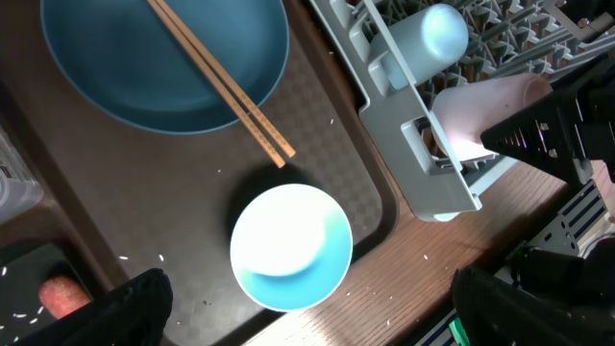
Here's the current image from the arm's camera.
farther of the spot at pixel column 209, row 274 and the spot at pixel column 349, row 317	the spot at pixel column 349, row 317
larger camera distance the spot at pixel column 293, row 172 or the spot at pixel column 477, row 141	the spot at pixel column 293, row 172
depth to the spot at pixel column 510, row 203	46 cm
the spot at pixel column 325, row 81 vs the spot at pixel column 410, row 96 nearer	the spot at pixel column 410, row 96
